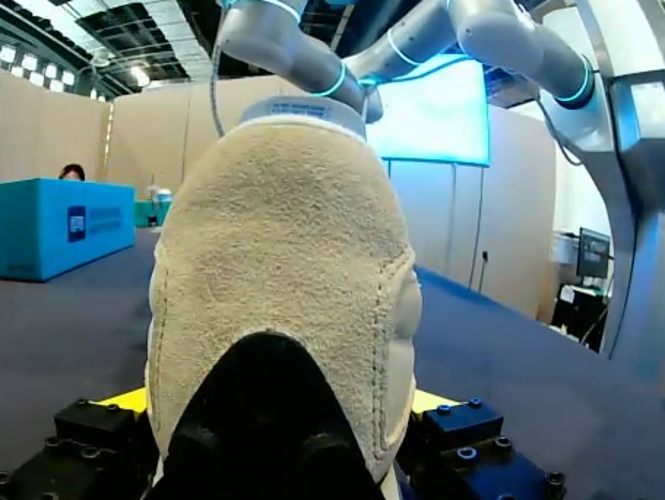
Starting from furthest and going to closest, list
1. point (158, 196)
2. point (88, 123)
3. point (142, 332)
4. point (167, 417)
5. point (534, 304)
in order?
point (534, 304) → point (88, 123) → point (158, 196) → point (142, 332) → point (167, 417)

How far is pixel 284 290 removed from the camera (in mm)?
67

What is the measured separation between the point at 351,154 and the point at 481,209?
2.518 m

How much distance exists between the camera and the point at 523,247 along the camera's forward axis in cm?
230.8

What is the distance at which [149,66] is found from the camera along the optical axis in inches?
170.95

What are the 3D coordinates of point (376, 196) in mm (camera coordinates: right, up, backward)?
(11, 14, -79)

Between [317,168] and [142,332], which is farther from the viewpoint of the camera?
[142,332]

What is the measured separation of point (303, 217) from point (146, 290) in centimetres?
32.2

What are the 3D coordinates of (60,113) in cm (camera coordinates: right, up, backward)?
(-211.3, 118.7, -158.6)

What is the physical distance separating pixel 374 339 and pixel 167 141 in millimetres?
2623

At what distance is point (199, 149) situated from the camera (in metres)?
2.156

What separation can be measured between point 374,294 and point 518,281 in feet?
9.210

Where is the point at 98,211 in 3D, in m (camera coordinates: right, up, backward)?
(-0.408, 0.077, -0.431)

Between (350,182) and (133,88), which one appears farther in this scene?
(133,88)

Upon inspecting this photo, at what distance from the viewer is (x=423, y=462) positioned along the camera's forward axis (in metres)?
0.067

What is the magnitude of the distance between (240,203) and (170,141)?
8.460 ft

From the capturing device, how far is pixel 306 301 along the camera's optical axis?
6.7cm

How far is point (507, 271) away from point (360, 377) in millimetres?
2720

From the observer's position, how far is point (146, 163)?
2156mm

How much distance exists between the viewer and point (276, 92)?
80.53 inches

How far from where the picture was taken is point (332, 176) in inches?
2.93

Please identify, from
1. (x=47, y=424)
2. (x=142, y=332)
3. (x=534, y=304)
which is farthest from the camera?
(x=534, y=304)
